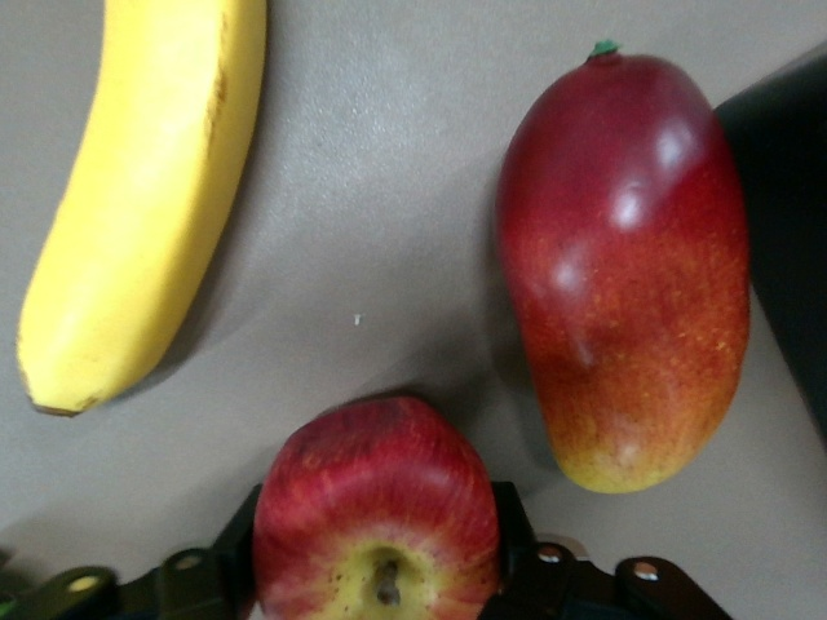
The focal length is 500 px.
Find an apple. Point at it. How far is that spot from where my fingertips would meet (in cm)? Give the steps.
Where the fingertips would meet: at (386, 504), depth ≈ 16.4 cm
Apple: at (375, 523), depth ≈ 12.0 cm
Ahead = object depth − fingertip depth = 12.0 − 16.4 = -4.4 cm
Right of the fingertips ≈ 0.0 cm
Down from the fingertips ≈ -1.2 cm
Straight-line distance = √(ahead² + right² + down²) = √((-4.4)² + 0.0² + (-1.2)²) = 4.6 cm
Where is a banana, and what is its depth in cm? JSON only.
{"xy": [142, 213], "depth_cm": 12.0}
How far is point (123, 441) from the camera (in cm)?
16.5
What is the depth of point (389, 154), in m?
0.154
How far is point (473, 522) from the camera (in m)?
0.124
